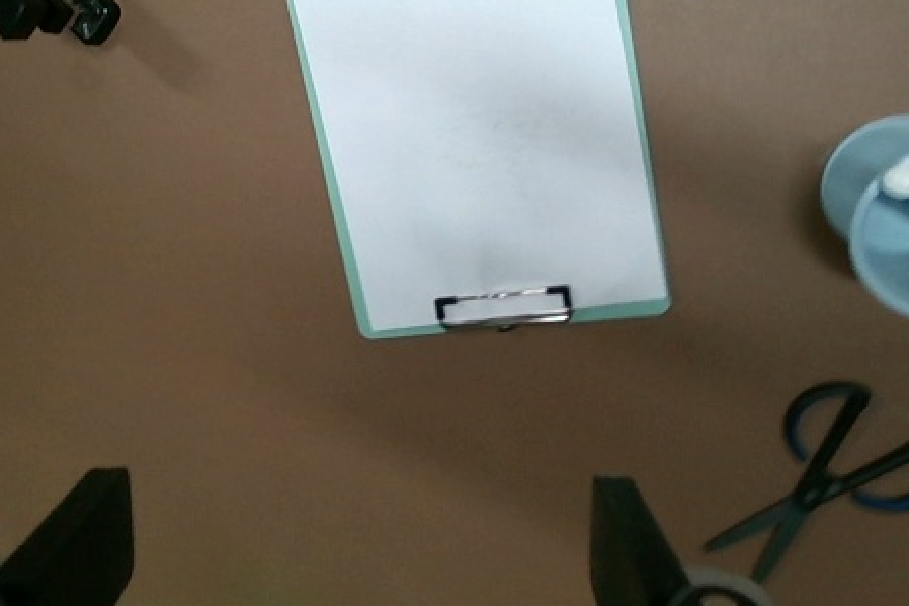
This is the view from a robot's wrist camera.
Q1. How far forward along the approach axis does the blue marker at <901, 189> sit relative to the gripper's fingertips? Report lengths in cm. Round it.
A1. 19 centimeters

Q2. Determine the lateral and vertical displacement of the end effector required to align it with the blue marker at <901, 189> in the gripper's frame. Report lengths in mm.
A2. 230 millimeters right and 46 millimeters up

